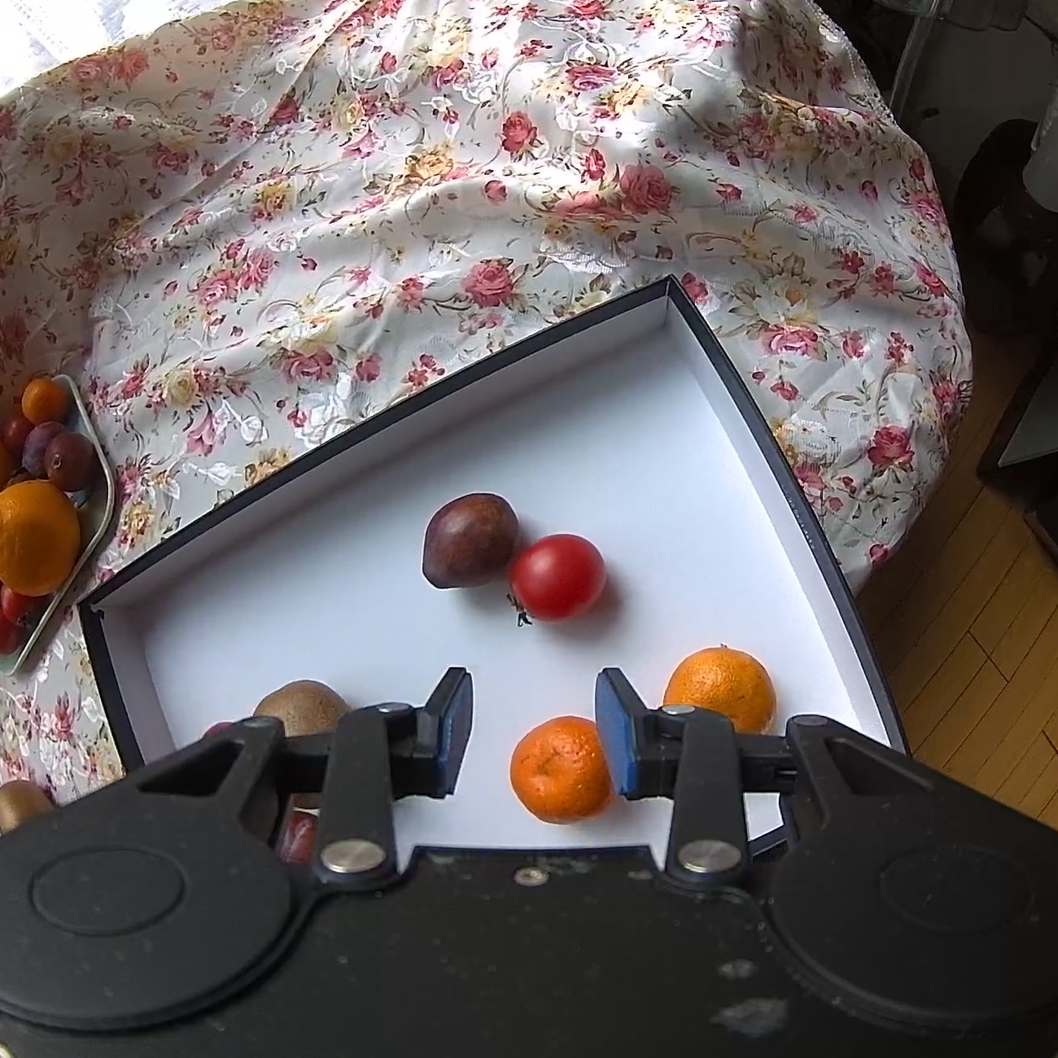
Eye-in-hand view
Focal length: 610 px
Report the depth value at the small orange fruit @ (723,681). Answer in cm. 20.2
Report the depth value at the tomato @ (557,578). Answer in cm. 22.2
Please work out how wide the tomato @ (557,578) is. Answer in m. 0.035
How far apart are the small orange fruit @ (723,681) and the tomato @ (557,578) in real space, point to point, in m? 0.071
